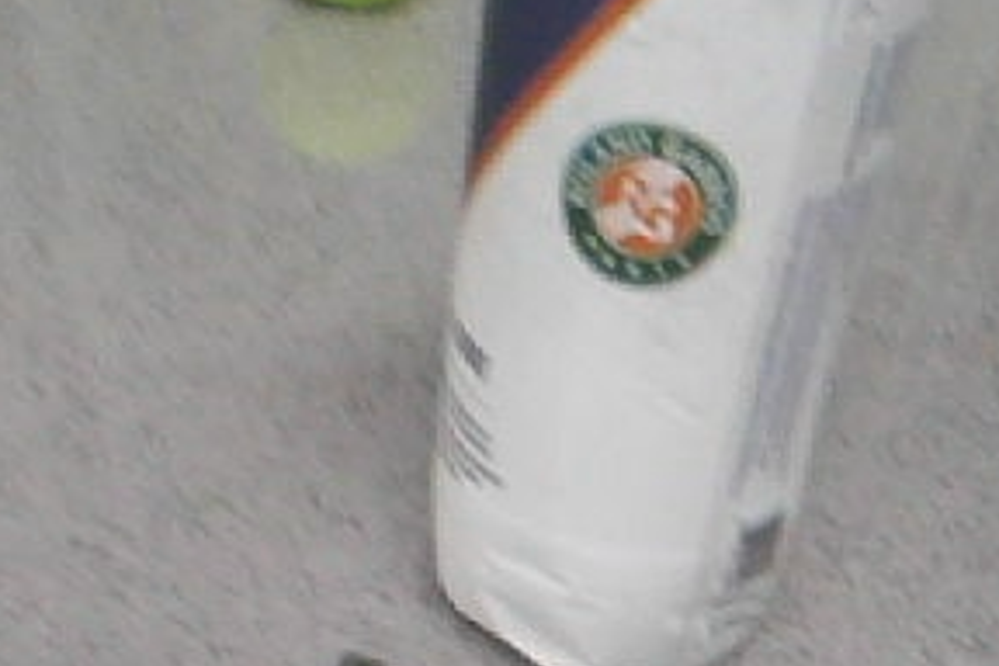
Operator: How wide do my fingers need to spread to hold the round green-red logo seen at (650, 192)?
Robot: 27 mm
